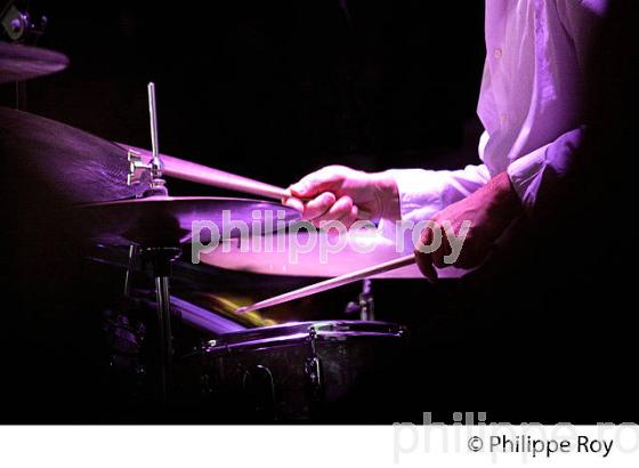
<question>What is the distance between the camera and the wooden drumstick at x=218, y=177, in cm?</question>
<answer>Roughly 165.9 centimetres</answer>
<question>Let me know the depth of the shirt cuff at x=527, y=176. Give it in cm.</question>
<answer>Roughly 145.9 centimetres</answer>
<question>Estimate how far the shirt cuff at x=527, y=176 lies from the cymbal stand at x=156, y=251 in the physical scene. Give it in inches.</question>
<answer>Roughly 23.3 inches</answer>
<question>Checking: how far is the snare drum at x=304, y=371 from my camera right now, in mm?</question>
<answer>Roughly 1674 millimetres</answer>
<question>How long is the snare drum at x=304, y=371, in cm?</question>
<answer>Roughly 29.2 centimetres</answer>
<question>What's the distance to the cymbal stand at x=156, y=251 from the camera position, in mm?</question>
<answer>Roughly 1724 millimetres</answer>
